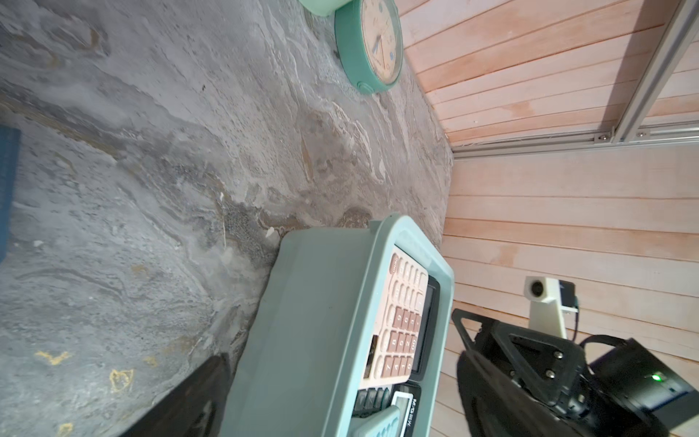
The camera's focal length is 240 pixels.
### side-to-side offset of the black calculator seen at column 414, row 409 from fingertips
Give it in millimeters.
83 right

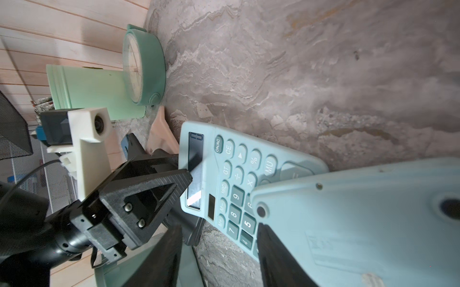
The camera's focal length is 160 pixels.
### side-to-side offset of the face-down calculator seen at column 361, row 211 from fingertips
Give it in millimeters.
79 right

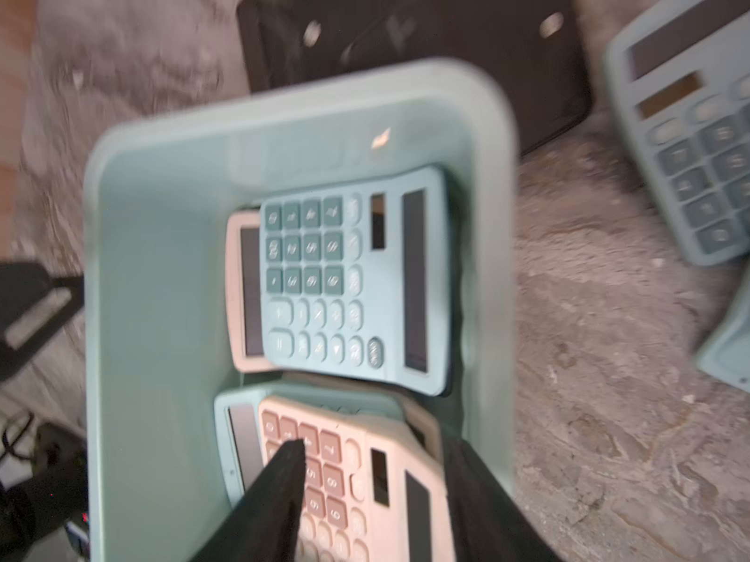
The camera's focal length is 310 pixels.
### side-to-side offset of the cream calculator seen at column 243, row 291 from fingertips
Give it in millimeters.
100 left

